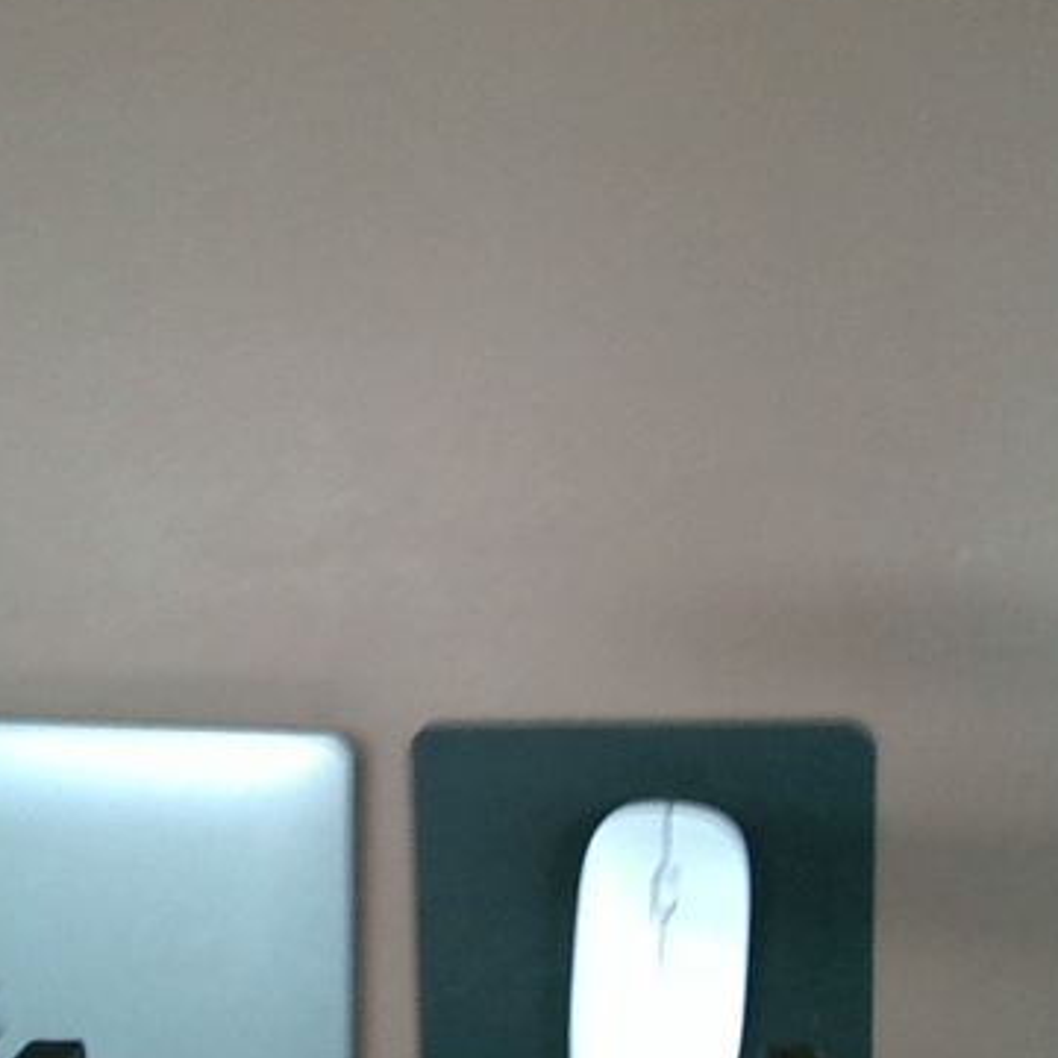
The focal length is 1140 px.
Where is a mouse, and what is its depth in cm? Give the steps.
Pixel: (665, 889)
Opposite edges: (571, 959), (744, 970)
Size in pixels = √((744 - 571)² + (970 - 959)²) = 173 px
True size ≈ 6.0 cm
Distance = focal length · true size / size in pixels = 1140 · 6.0 / 173 = 39.5 cm
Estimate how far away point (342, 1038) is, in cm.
41.5
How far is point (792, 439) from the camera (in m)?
0.389
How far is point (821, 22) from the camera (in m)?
0.376
